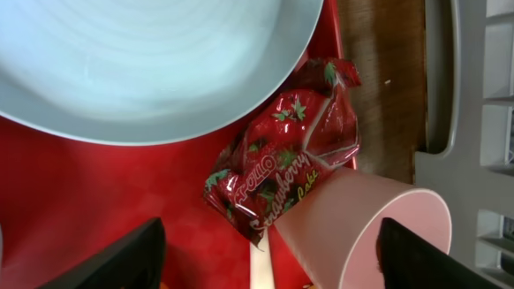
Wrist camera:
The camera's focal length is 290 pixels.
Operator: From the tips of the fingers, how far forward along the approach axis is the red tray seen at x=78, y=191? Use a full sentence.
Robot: Ignoring sideways offset, the red tray is ahead of the fingertips along the tool axis by 4.1 cm.
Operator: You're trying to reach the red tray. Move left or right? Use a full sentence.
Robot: Aligning the TCP with the red tray requires a shift to the left.
